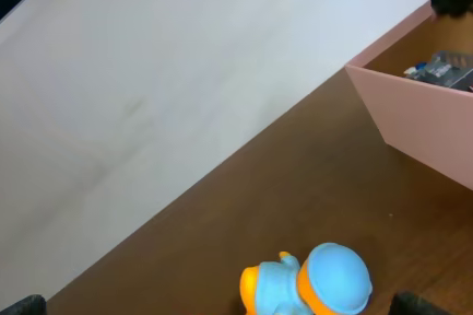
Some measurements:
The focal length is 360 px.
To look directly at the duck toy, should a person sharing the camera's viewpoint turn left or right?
Right.
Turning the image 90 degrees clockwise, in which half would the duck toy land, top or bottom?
Bottom.
